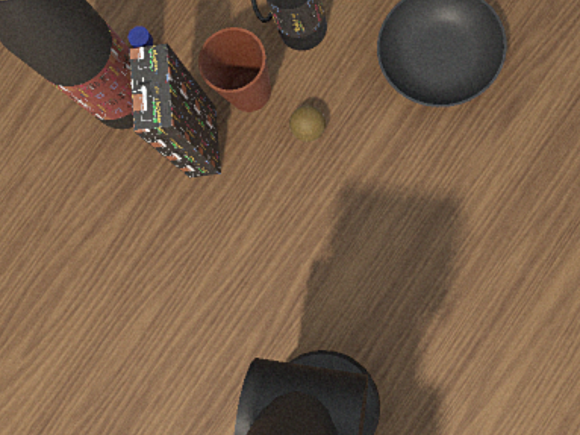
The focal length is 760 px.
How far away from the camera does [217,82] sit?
0.89 meters

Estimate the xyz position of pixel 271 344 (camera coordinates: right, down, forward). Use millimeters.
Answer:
(-21, 146, 876)

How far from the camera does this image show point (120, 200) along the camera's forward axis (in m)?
0.93

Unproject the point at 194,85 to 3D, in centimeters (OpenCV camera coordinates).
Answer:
(-10.5, -14.5, 83.9)

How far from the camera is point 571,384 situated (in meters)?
0.82

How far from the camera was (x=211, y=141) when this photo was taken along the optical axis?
88.8 centimetres

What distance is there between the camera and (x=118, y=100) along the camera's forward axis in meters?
0.87

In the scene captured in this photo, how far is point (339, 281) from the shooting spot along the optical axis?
87.8 cm

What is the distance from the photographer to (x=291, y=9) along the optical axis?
0.82 metres

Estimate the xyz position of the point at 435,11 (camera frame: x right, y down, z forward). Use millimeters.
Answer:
(173, -246, 905)

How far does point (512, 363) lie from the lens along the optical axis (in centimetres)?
83.4

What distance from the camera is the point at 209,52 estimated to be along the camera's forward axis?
2.809 ft
